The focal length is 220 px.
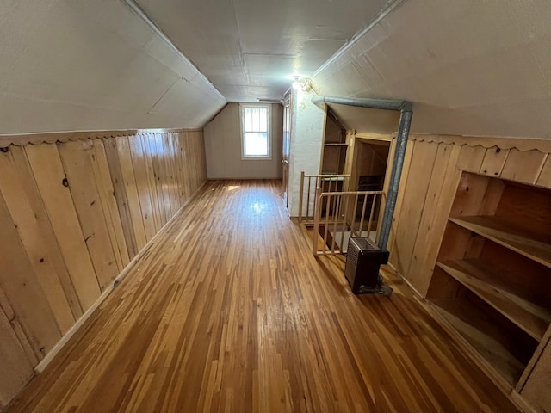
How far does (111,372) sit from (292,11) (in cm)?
252

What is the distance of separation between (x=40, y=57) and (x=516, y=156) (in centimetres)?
260

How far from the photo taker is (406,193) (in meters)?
2.29

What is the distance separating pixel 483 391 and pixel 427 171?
5.23 feet

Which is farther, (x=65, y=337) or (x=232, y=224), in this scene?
(x=232, y=224)

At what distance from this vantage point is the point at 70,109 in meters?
1.51

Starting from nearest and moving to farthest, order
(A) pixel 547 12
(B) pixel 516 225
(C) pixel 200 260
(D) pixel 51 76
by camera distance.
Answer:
1. (A) pixel 547 12
2. (D) pixel 51 76
3. (B) pixel 516 225
4. (C) pixel 200 260

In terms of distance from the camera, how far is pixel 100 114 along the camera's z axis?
5.99ft

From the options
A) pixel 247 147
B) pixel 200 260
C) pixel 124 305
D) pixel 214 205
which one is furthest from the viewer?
pixel 247 147

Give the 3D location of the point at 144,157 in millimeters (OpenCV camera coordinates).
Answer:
(-1653, -623, 2828)

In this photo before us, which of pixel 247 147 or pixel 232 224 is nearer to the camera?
pixel 232 224

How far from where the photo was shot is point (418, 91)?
164 centimetres

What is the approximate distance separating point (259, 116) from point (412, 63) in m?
5.31

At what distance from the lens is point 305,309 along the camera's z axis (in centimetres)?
199

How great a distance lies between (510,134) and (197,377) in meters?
2.45

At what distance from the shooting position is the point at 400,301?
2086 mm

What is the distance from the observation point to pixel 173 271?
97.6 inches

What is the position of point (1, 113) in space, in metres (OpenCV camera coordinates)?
(-1.37, -0.47, 1.12)

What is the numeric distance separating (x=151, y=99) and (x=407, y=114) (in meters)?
2.48

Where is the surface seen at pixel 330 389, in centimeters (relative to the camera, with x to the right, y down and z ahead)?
(34, 113, 138)

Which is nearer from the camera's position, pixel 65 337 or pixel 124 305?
pixel 65 337

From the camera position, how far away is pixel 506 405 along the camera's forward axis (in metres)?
1.31

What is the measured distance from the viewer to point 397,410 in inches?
50.4
